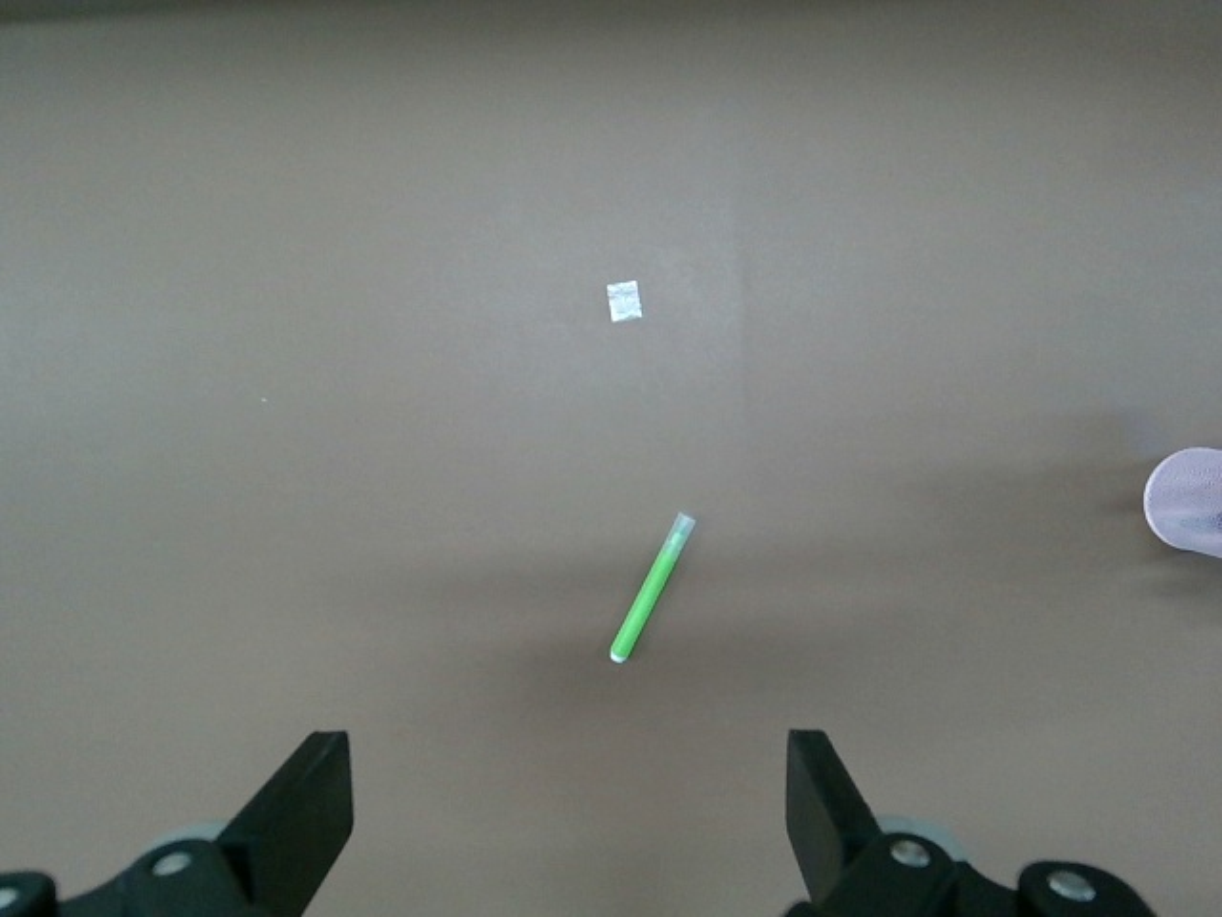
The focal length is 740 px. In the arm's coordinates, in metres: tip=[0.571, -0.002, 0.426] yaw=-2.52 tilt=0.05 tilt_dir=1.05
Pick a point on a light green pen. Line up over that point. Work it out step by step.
Light green pen: at (655, 581)
Spot straight below the gripper: (630, 485)
Gap right in the picture ≈ 0.020 m
Gap up in the picture ≈ -0.076 m
Picture right, in the arm's axes = (cos(yaw), sin(yaw)) = (cos(-2.52), sin(-2.52)) = (-0.813, -0.582)
Picture up, in the arm's axes = (-sin(yaw), cos(yaw)) = (0.582, -0.813)
Move = gap right · picture right + gap up · picture up = 0.020 · (-0.813, -0.582) + (-0.076) · (0.582, -0.813) = (-0.060, 0.050) m
New position = tip + move = (0.571, -0.002) + (-0.060, 0.050) = (0.511, 0.048) m
Distance to move = √((-0.060)² + 0.050²) = 0.078 m
Lined up already (within 0.02 m)? 0.078 ≥ 0.02, so no
